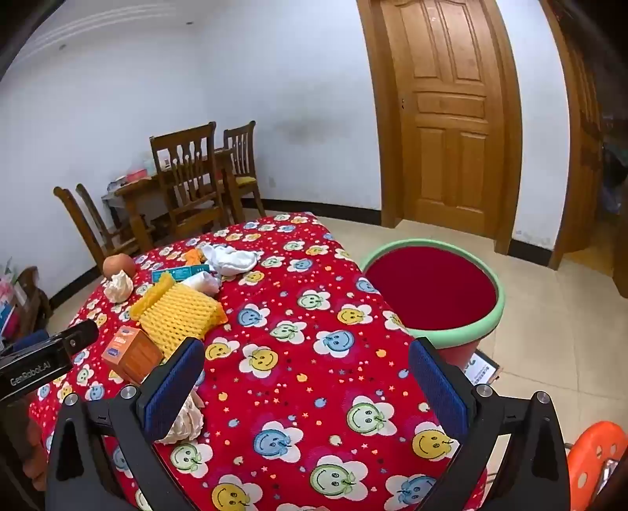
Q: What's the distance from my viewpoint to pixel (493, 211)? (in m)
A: About 1.328 m
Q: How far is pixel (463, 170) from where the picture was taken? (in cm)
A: About 135.0 cm
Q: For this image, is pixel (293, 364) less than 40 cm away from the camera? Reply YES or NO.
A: YES
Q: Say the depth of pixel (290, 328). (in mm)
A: About 247 mm
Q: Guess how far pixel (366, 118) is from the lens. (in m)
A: About 1.416 m
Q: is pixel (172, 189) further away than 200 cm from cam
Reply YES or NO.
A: NO
